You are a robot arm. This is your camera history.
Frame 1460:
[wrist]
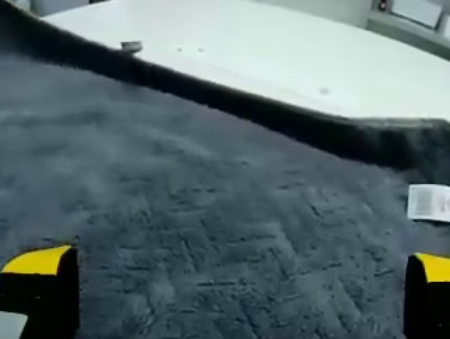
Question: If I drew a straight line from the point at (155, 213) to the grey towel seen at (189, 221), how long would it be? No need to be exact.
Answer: 2 cm

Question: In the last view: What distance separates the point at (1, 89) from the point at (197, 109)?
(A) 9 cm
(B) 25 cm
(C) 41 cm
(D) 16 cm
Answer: B

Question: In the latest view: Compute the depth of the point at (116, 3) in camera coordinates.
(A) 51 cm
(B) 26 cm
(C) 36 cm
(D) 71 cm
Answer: D

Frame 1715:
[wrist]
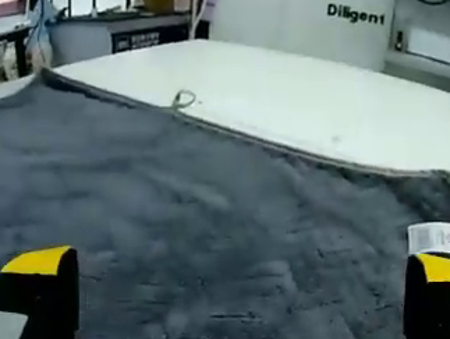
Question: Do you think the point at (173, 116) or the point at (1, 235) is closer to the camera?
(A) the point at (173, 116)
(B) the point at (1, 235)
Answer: B

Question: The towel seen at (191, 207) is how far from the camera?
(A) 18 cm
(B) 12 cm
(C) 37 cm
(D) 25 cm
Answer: D

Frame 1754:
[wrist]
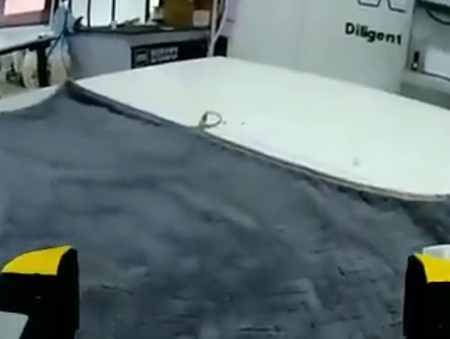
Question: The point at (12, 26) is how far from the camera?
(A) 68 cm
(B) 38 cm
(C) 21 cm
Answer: A

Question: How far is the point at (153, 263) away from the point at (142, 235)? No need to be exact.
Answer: 3 cm

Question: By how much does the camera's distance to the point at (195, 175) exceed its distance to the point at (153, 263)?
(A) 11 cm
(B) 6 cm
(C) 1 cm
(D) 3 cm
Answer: A

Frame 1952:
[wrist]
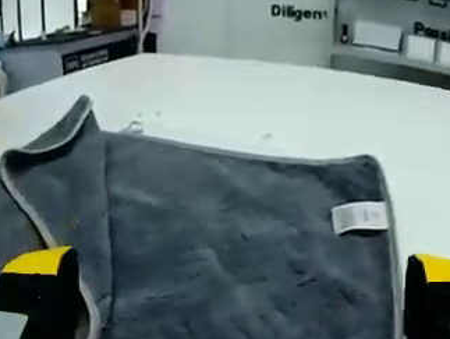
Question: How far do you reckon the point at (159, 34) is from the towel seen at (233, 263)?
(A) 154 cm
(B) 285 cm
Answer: B

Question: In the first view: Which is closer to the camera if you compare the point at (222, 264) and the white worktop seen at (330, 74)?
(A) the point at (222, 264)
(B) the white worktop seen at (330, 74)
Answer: A

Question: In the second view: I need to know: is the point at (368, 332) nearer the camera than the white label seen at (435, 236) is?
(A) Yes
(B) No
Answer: A

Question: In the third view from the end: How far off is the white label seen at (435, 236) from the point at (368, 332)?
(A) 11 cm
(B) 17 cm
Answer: A

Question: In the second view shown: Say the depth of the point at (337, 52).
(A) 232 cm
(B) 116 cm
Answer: A

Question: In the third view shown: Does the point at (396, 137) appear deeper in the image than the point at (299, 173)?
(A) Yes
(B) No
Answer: A

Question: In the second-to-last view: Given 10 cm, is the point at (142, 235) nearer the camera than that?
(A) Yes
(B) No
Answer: B

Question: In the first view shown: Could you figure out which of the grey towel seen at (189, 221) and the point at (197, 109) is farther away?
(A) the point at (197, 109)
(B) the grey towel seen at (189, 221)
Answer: A

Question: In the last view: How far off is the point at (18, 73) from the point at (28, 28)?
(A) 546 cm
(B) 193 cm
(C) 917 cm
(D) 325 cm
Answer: D

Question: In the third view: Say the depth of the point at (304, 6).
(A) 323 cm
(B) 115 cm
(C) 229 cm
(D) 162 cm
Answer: C

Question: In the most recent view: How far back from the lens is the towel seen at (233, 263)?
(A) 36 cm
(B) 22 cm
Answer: B

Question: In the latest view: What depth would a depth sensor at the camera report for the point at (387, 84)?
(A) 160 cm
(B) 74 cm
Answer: B

